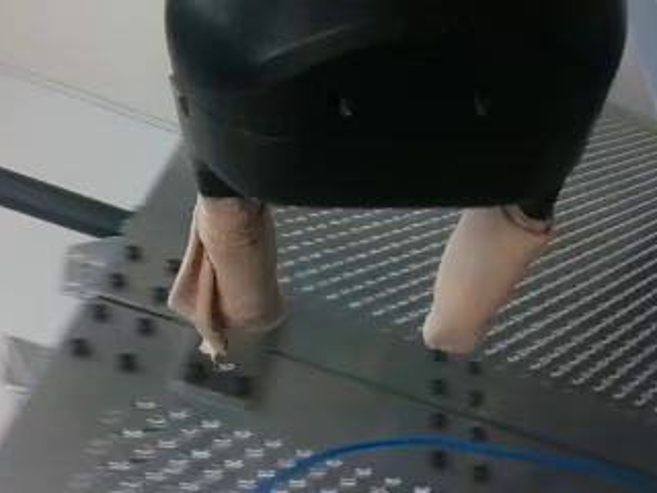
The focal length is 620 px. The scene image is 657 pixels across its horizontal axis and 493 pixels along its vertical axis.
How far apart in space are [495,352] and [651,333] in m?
0.20

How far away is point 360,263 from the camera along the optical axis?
1.719 feet

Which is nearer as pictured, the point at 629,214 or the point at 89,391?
the point at 89,391

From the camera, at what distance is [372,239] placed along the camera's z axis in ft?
1.82

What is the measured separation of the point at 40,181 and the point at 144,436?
257mm

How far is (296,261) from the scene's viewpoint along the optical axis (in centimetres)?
49.8

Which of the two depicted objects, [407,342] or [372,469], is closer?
[372,469]

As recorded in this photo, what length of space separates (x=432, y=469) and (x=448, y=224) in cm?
27.7

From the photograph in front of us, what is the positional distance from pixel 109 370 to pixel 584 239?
1.726ft

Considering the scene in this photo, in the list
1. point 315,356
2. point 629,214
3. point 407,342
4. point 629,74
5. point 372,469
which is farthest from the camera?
point 629,74

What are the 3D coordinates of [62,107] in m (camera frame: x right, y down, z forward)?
(-0.267, -0.139, 0.632)

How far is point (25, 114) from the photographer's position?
0.60m

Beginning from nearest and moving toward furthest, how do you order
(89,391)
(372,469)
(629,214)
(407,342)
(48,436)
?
(48,436) → (89,391) → (372,469) → (407,342) → (629,214)

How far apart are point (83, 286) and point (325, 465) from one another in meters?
0.20

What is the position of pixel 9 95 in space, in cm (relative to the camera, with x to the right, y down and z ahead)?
(-31.3, -14.8, 61.8)

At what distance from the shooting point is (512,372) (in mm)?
493

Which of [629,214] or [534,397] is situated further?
[629,214]

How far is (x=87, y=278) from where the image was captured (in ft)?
1.38

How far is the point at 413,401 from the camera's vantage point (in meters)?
0.43

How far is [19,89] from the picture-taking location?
0.63 metres

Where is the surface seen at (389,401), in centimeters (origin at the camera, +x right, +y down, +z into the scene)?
(4.2, 10.7, 42.6)

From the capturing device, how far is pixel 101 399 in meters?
0.36

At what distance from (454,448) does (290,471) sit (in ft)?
0.39
